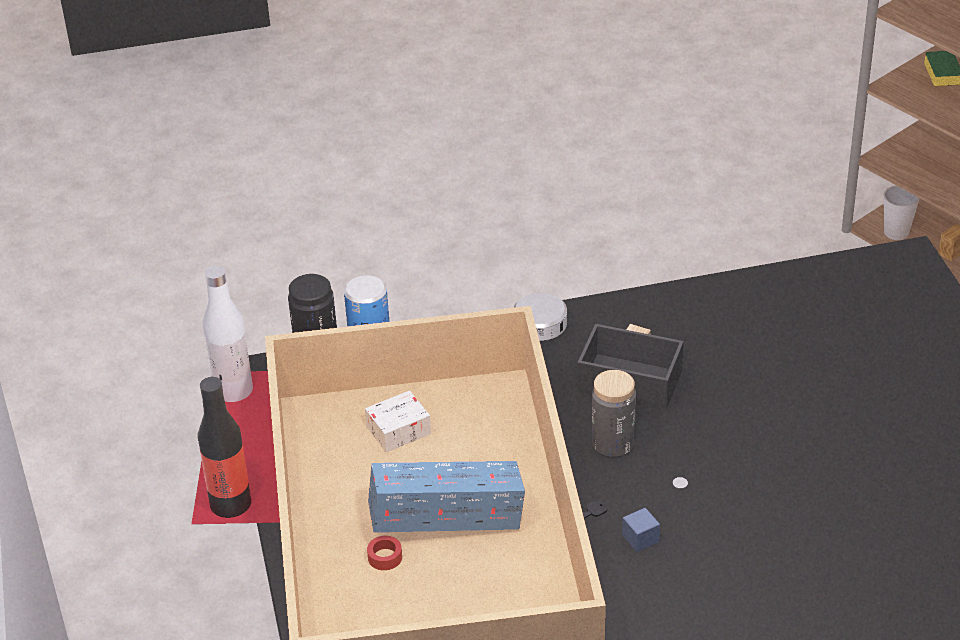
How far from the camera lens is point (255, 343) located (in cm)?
395.1

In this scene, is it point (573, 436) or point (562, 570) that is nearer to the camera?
point (562, 570)

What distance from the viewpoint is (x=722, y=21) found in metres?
4.851

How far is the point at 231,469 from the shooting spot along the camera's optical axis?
2.650 metres

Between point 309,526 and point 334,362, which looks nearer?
point 309,526

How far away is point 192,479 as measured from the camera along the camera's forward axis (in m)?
3.652

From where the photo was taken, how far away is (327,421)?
112.18 inches

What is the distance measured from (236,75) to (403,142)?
20.74 inches

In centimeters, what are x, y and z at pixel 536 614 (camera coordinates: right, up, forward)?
(7.1, -37.2, 239.6)

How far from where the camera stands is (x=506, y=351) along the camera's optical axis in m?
2.895

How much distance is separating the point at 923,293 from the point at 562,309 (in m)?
0.584

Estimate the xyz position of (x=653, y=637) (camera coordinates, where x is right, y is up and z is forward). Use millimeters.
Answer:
(230, -421, 2516)

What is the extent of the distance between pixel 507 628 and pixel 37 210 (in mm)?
2280

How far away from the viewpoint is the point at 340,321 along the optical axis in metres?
3.996

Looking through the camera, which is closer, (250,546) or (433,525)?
(433,525)

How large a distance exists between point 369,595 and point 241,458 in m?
0.268

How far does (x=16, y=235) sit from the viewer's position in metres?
4.259
